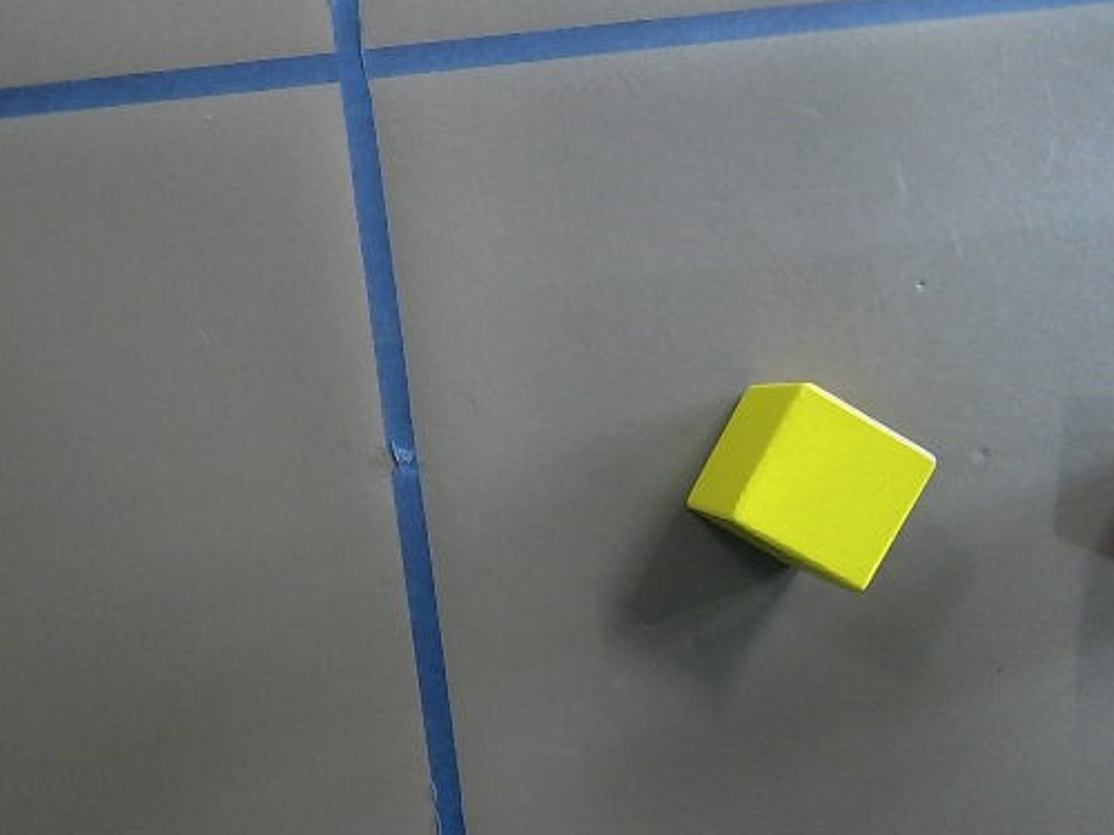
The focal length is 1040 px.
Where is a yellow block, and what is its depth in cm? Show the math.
Pixel: (807, 477)
Endpoints: (725, 431), (899, 527)
Apparent size = √((899 − 725)² + (527 − 431)²) = 199 px
True size ≈ 6.2 cm
Depth = focal length × true size ÷ apparent size = 1040 × 6.2 ÷ 199 = 32.4 cm
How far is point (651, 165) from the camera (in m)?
0.357
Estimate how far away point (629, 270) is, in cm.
35.8
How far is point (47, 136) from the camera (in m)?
0.343
